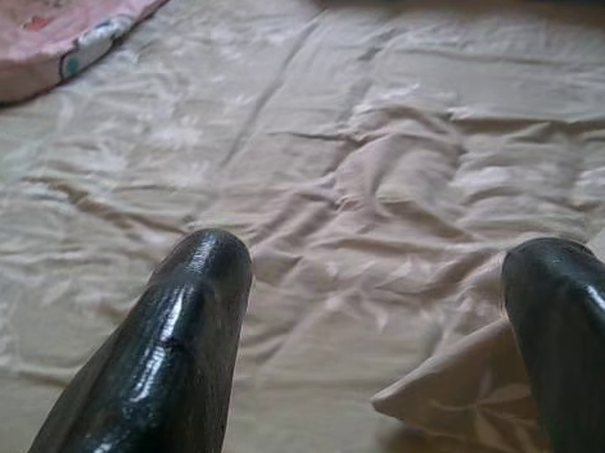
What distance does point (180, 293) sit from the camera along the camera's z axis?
0.074 m

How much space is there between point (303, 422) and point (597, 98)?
61.7 centimetres

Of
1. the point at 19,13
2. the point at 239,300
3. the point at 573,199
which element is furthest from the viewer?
the point at 19,13

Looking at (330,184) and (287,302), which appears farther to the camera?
(330,184)

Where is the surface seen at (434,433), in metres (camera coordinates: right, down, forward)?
(0.095, 0.150, 0.366)

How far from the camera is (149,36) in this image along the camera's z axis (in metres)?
1.001

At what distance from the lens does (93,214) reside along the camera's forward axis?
2.048 ft

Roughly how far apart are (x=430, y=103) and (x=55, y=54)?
0.602 m

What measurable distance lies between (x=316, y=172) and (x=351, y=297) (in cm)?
20.9

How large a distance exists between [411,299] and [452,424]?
13.7 cm

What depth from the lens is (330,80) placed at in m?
0.818

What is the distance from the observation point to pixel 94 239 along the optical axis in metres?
0.592

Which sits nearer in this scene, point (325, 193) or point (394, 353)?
point (394, 353)

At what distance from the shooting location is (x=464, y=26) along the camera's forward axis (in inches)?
35.59

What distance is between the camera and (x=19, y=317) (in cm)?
51.3

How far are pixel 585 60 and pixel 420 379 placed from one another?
660 millimetres

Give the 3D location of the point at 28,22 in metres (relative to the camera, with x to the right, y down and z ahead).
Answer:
(-0.525, -0.392, 1.032)

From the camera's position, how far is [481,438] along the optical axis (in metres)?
0.359

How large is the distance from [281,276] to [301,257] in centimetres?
3.2

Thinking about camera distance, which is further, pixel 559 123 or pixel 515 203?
pixel 559 123

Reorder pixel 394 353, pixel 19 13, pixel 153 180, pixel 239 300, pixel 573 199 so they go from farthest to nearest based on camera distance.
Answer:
pixel 19 13 → pixel 153 180 → pixel 573 199 → pixel 394 353 → pixel 239 300

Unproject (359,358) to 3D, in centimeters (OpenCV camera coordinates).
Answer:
(4.8, 11.4, 43.8)

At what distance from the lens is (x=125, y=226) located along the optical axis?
605 mm
